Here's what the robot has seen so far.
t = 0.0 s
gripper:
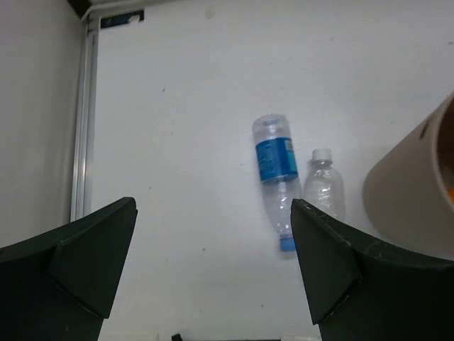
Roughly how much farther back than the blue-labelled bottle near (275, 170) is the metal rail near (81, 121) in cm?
16.8 cm

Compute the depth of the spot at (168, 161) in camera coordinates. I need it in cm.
54.4 cm

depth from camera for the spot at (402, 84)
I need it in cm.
50.3 cm

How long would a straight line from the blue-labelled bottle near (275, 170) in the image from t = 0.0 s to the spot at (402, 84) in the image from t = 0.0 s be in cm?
29.7 cm

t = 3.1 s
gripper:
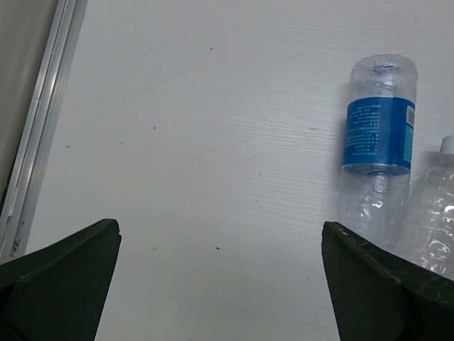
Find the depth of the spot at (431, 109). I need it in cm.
39.0 cm

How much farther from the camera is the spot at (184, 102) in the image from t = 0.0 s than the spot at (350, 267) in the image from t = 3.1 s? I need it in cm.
45.7 cm

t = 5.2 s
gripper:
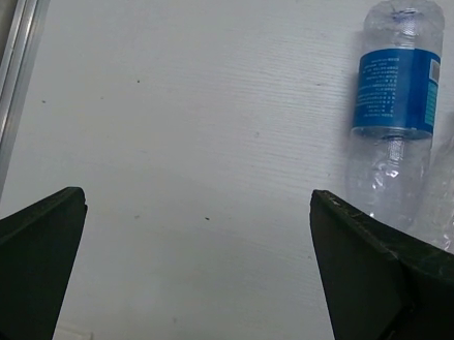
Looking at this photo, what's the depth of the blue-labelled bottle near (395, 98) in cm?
31.8 cm

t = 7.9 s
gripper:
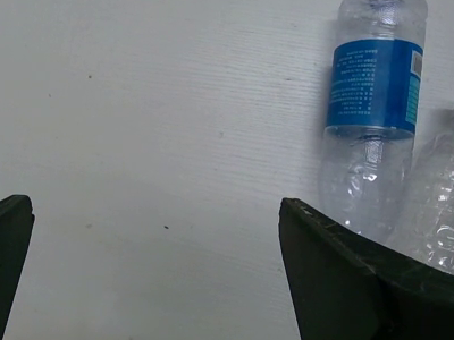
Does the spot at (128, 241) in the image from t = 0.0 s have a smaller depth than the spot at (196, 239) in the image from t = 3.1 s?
yes

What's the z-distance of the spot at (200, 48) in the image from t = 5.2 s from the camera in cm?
40.7 cm

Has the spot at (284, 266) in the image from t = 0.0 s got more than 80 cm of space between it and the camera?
no

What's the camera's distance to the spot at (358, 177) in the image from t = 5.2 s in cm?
35.7 cm

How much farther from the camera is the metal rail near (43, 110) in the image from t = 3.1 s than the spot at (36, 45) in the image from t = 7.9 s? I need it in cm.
6.3 cm

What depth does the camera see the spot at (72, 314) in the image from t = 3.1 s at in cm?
10.8 cm

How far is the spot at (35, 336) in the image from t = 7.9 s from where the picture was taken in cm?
38.8 cm

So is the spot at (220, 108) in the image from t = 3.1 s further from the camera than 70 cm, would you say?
no

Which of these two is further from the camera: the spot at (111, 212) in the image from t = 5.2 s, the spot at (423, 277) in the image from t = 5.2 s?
the spot at (111, 212) in the image from t = 5.2 s

